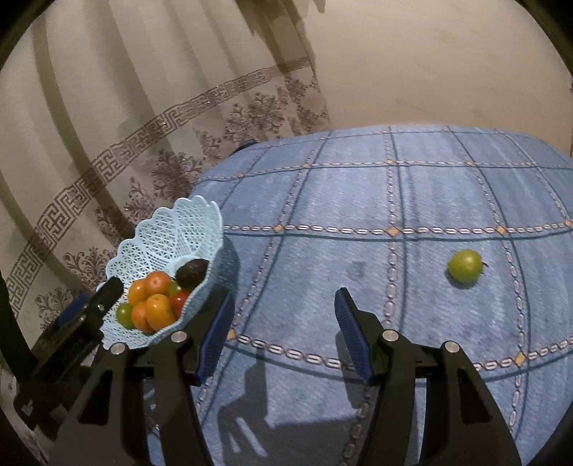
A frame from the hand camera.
Question: Estimate depth: the blue checked cover at pixel <394, 200>.
Answer: 22.1cm

Question: Please compare pixel <142, 361> and pixel <390, 320> and say which is nearer to the camera.
Answer: pixel <142, 361>

Question: Of pixel <197, 81> and pixel <217, 346>, which sits deeper in the scene?
Answer: pixel <197, 81>

Question: For this image, is pixel <299, 245> less than 10cm away from the camera? (yes/no)
Answer: no

